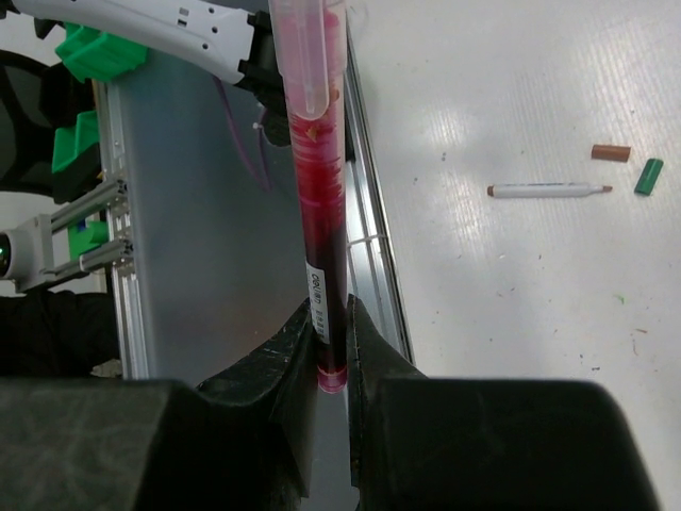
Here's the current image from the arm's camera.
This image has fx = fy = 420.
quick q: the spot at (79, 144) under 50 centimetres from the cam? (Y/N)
N.

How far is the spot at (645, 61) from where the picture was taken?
37.7 centimetres.

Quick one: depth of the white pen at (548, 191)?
41.4 centimetres.

